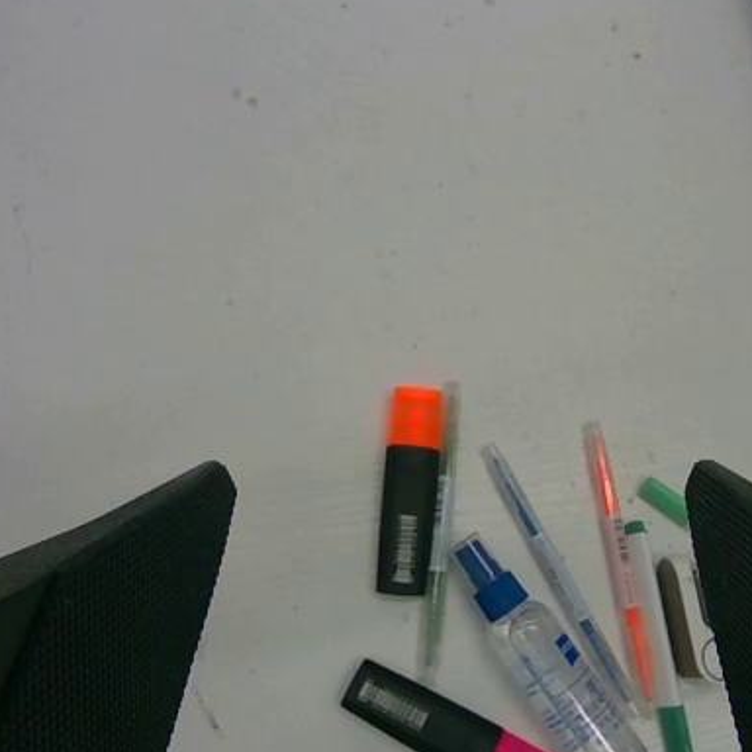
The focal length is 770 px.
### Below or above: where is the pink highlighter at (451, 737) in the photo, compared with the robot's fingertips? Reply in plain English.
The pink highlighter at (451, 737) appears below the robot's fingertips in the photo.

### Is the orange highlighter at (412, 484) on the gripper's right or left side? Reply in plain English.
It's left for the orange highlighter at (412, 484).

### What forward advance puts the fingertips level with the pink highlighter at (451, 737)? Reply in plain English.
It's 2.9 cm.

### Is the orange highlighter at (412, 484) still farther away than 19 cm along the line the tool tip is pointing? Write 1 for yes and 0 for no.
0

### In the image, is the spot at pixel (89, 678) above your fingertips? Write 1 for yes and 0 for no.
0.

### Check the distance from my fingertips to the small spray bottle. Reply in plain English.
Roughly 22.6 cm.

